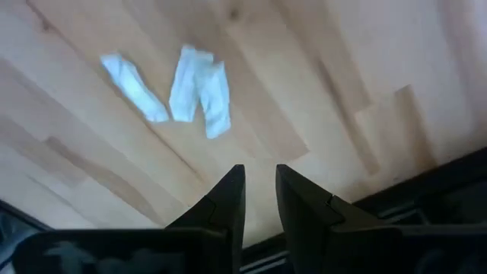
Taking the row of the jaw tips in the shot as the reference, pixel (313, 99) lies above it.
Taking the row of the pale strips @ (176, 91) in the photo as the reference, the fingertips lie below it.
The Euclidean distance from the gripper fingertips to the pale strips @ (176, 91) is 10 cm.
